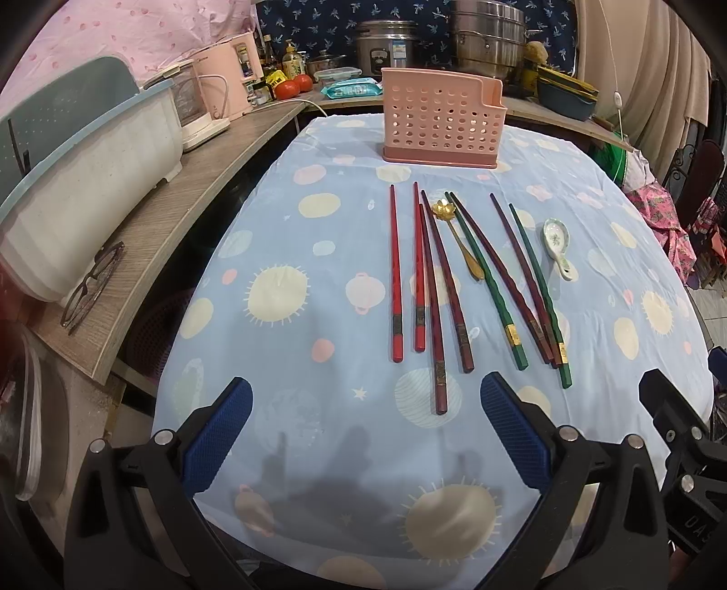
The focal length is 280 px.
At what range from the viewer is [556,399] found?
17.1 cm

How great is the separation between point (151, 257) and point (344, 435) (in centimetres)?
27.2

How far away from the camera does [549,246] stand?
0.263 metres

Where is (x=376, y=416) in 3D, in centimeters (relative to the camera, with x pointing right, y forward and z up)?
(0.9, 18.3, -8.6)

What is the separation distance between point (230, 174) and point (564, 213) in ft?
1.604

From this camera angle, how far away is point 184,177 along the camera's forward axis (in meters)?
0.373

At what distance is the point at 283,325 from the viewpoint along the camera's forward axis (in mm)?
234

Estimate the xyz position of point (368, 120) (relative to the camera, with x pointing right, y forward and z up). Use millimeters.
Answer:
(10, 527, 379)

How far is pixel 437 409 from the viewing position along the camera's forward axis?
0.593 ft

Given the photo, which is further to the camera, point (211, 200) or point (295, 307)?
point (211, 200)

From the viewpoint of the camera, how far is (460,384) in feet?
0.629

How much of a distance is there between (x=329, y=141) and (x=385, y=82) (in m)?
0.181

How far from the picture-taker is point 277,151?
53.8 cm

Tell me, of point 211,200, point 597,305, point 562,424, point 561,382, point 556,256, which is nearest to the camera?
point 562,424

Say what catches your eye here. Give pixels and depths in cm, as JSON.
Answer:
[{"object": "gold spoon", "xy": [459, 241], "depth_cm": 28.2}, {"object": "pink holder", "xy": [443, 120], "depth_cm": 33.0}, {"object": "chopsticks", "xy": [432, 291], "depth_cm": 24.2}, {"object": "worktop", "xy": [282, 372], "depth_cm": 20.9}, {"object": "ceramic spoon", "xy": [558, 248], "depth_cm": 26.6}]

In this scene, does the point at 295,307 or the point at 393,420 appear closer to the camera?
the point at 393,420

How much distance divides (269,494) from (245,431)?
0.052 metres

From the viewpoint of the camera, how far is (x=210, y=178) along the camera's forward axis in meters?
0.344
